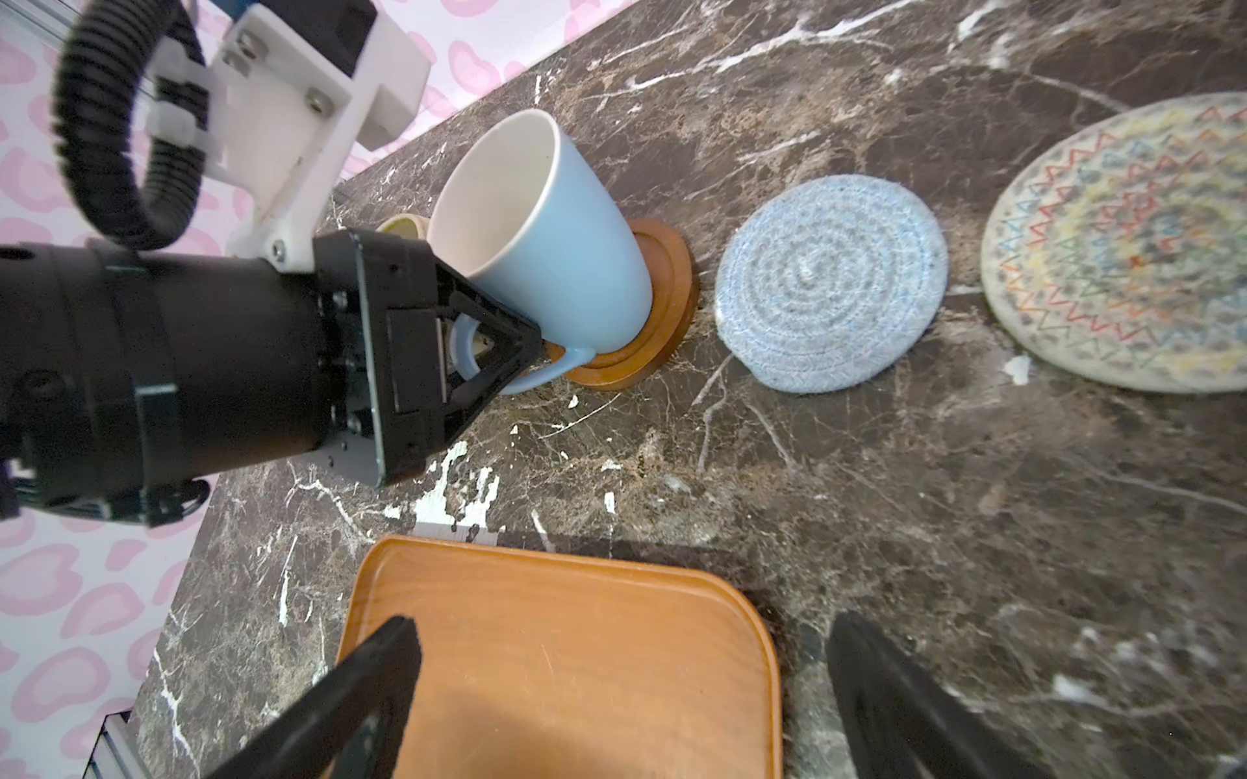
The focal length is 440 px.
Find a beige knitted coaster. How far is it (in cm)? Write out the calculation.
Location: (1121, 242)
Edge pixels: (1113, 117), (1113, 384)
Size in the image = 384 − 117 = 267 px
Real size ≈ 10.1 cm
Depth = focal length × real size / size in the image = 440 × 10.1 / 267 = 16.6 cm
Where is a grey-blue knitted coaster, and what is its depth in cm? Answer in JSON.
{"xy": [830, 283], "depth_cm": 20.9}
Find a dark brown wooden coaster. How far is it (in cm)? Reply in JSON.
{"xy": [664, 317], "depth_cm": 25.1}
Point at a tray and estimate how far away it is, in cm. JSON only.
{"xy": [573, 674], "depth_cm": 22.4}
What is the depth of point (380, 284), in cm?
11.5
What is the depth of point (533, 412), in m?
0.302
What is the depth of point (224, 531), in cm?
52.3
